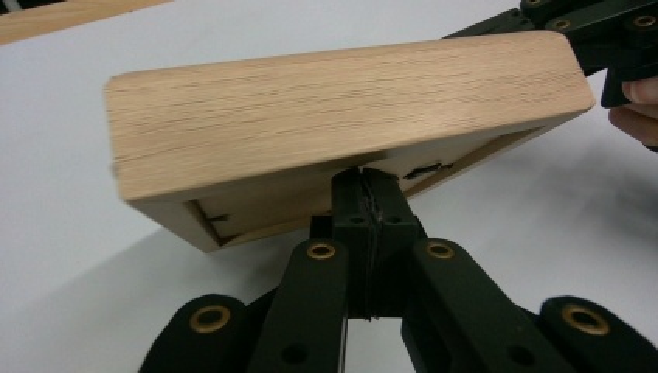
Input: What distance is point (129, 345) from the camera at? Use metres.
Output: The camera is 0.144 metres from point (129, 345).
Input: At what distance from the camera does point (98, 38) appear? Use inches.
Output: The camera is 11.0 inches from point (98, 38).
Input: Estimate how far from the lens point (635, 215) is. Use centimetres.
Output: Looks like 21.7 centimetres.
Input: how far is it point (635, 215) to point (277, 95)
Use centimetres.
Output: 25.9 centimetres
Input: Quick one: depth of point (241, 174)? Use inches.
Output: 2.7 inches, roughly.
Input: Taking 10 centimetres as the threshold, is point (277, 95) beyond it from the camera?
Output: no
